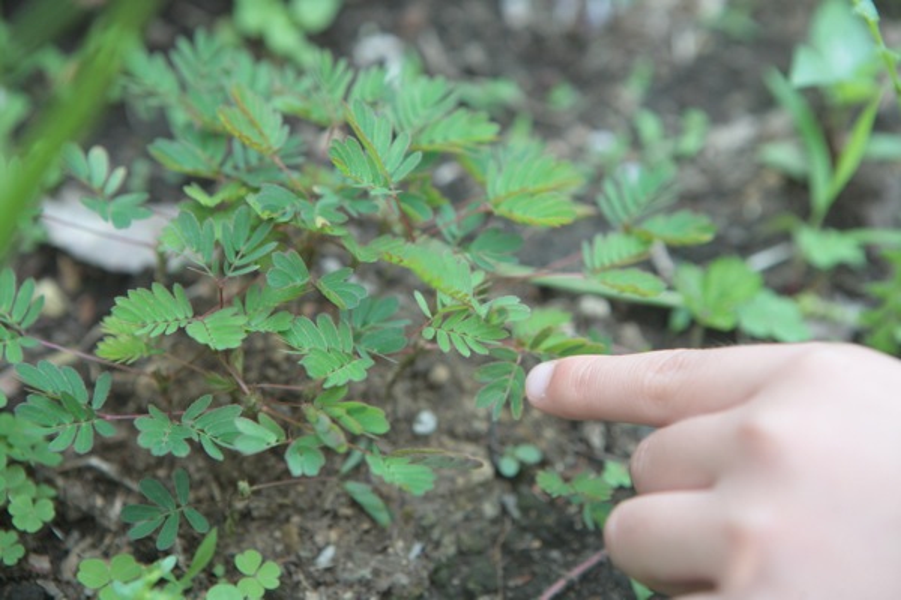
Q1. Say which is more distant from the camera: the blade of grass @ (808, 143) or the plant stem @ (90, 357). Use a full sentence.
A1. For the blade of grass @ (808, 143) versus the plant stem @ (90, 357), the deeper object is the blade of grass.

